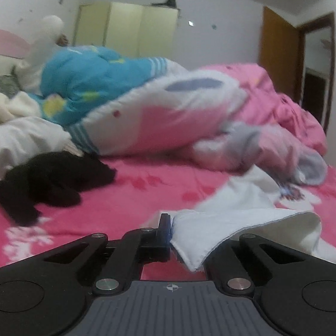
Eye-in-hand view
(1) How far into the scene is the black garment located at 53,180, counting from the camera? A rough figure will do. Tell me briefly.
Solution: 36 centimetres.
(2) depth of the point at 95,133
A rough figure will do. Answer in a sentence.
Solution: I'd estimate 61 centimetres.
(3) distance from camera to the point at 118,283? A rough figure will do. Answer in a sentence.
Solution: The depth is 6 centimetres.
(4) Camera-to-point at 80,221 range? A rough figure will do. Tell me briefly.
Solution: Approximately 32 centimetres.
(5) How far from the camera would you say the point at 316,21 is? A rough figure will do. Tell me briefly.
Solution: Roughly 170 centimetres from the viewpoint.
